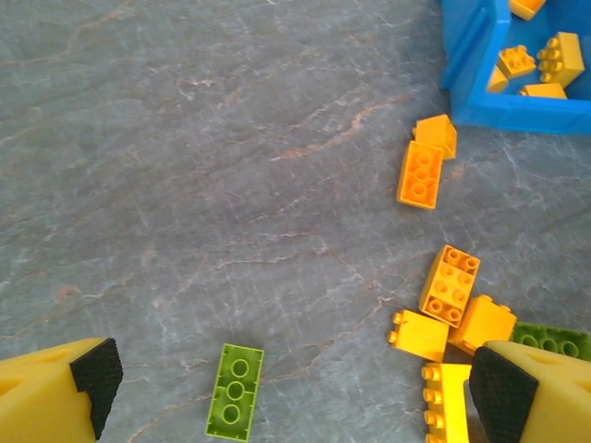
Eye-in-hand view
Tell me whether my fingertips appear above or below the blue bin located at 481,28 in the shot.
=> Below
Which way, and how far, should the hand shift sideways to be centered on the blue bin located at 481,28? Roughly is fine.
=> Right: 6 in
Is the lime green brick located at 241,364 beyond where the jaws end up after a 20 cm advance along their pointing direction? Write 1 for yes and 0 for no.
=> 0
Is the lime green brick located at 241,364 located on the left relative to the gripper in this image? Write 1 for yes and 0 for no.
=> 1
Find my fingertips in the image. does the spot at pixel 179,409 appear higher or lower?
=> Lower
